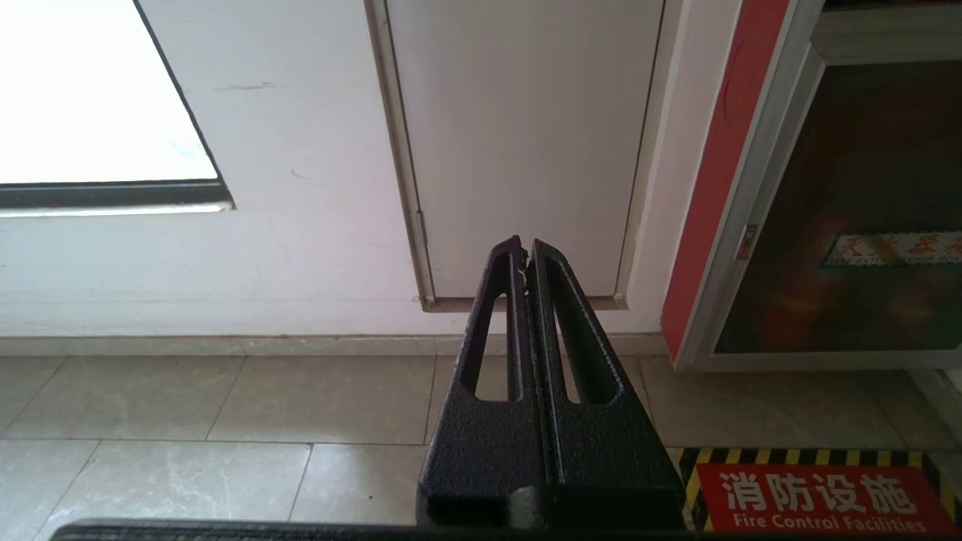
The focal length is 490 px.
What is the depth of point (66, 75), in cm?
106.1
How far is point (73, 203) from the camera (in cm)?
122.7
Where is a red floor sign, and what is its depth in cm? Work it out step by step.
Position in the image: (819, 500)
Opposite edges: (699, 497), (939, 499)
Span in pixels = √((939 − 699)² + (499 − 497)²) = 240 px
True span ≈ 52.7 cm
Distance from the camera = focal length × true span / span in pixels = 490 × 52.7 / 240 = 107.6 cm
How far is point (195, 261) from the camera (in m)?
1.297
